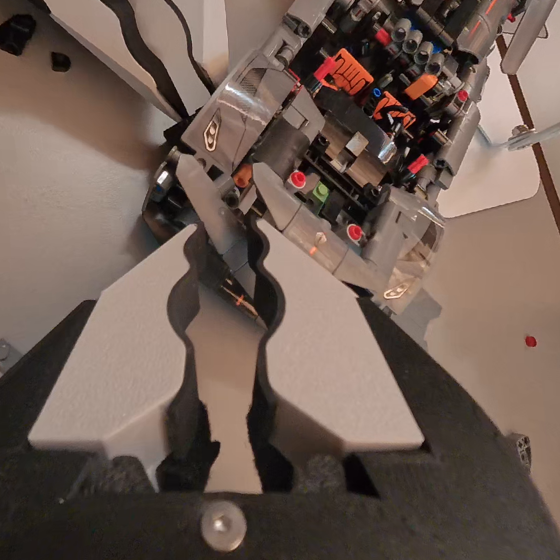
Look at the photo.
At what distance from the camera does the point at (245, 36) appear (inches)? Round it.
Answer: 9 inches.
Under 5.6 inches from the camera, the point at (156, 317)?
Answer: Yes.
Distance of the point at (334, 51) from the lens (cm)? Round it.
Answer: 19 centimeters.
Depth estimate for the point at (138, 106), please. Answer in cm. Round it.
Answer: 18 centimeters.
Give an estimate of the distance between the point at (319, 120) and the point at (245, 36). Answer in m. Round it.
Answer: 0.11 meters.
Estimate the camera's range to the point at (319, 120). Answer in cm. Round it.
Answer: 16 centimeters.
